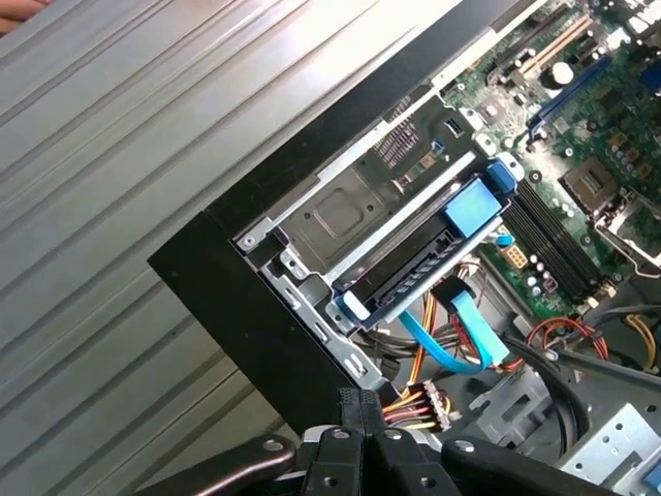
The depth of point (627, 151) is 38 cm.
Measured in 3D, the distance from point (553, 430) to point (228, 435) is 28 cm.
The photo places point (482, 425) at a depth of 32 cm.
